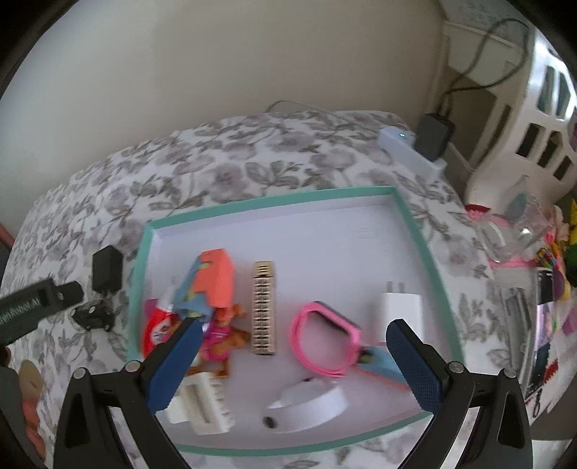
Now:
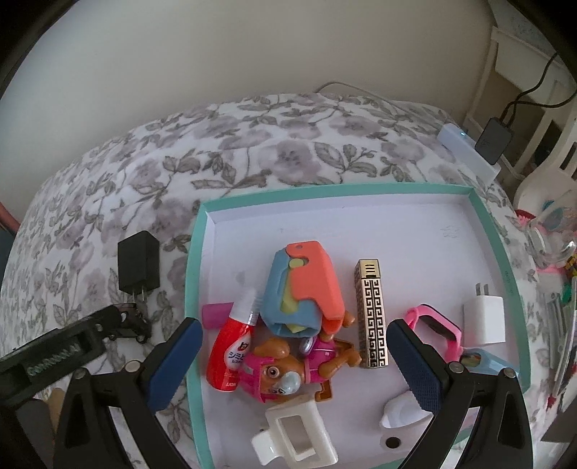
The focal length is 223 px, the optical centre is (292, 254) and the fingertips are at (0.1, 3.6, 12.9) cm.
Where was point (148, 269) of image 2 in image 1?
[111, 274]
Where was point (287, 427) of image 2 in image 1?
[190, 394]
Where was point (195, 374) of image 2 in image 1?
[136, 350]
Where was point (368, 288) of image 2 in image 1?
[258, 286]
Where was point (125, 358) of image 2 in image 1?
[96, 344]
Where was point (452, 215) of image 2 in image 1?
[372, 216]
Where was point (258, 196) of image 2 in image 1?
[189, 214]
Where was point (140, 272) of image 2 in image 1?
[106, 276]
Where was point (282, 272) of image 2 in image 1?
[192, 273]
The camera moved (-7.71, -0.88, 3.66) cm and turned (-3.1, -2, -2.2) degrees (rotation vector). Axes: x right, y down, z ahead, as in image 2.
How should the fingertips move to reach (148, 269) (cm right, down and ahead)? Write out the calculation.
Match in image 1: (111, 274)
Lens distortion: too large to triangulate
Depth by eye ≈ 16.9 cm
Right of the camera ≈ -13.0 cm
Down from the camera ≈ 1.3 cm
Offset = (right, down, depth) − fingertips = (-13.0, 1.3, 16.9) − (0.1, 3.6, 12.9) = (-13.1, -2.3, 4.0) cm
Would closing now pinch that exact spot? no
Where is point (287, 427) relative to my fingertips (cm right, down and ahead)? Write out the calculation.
Match in image 1: (190, 394)
Lens distortion: too large to triangulate
Depth by eye ≈ 11.1 cm
Right of the camera ≈ -0.3 cm
Down from the camera ≈ 11.1 cm
Offset = (right, down, depth) − fingertips = (-0.3, 11.1, 11.1) − (0.1, 3.6, 12.9) = (-0.4, 7.5, -1.8) cm
Would closing now pinch that exact spot? no
